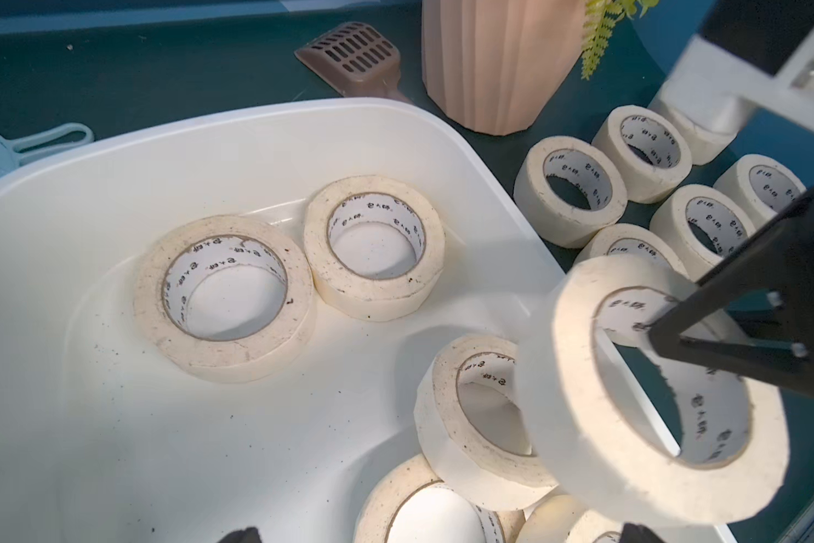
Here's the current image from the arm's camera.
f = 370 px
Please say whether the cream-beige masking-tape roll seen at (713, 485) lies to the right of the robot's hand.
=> yes
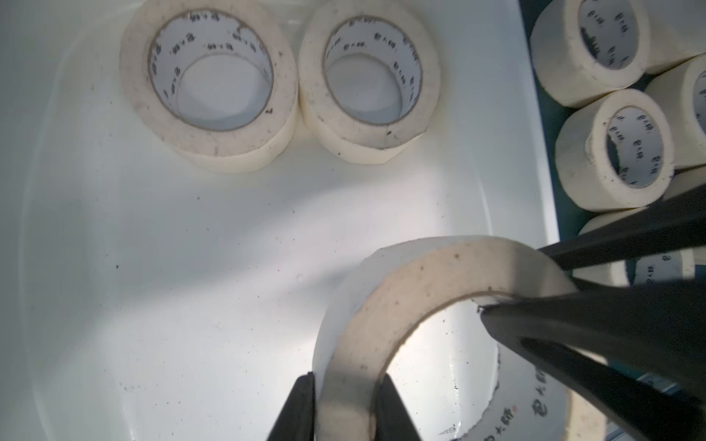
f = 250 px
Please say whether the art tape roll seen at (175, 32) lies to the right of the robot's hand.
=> no
